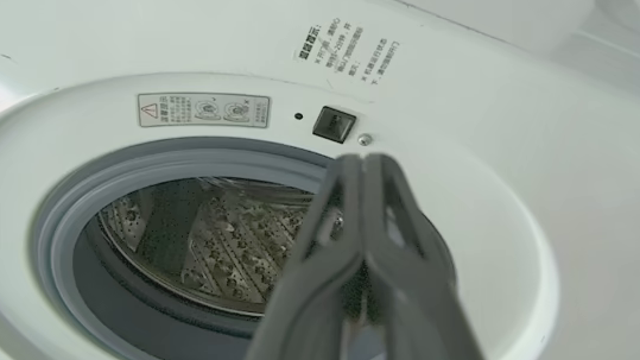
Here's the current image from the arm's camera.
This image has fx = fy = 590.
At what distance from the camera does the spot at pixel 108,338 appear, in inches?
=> 21.8
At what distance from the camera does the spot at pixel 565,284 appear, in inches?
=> 16.6
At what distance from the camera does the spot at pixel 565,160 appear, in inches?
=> 13.5
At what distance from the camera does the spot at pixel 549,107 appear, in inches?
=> 12.5
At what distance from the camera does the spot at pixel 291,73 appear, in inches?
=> 12.3
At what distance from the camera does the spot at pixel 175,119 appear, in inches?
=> 14.4
